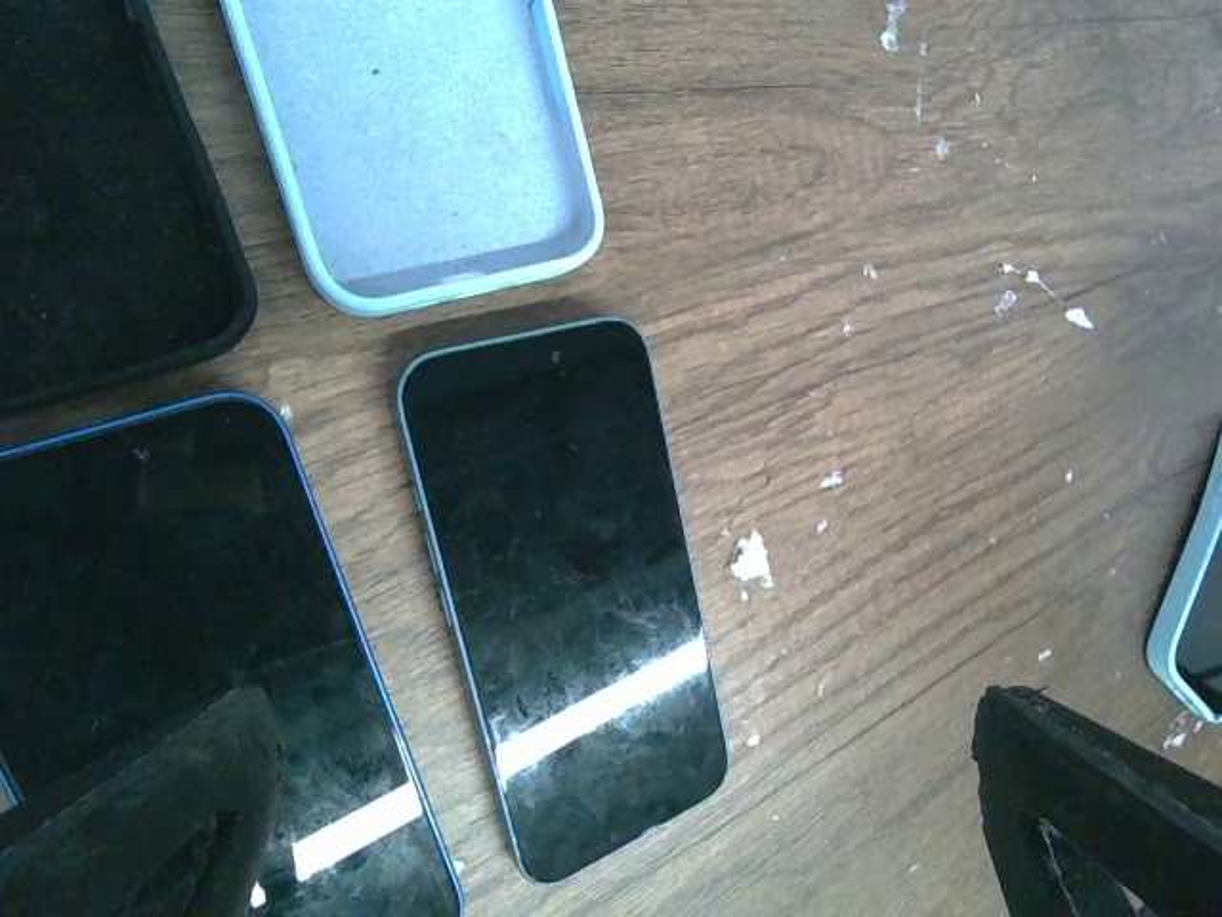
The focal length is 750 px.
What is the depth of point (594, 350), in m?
0.202
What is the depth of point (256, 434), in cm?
16.2
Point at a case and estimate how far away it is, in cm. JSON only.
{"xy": [422, 123], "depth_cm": 18.4}
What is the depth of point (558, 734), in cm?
20.1
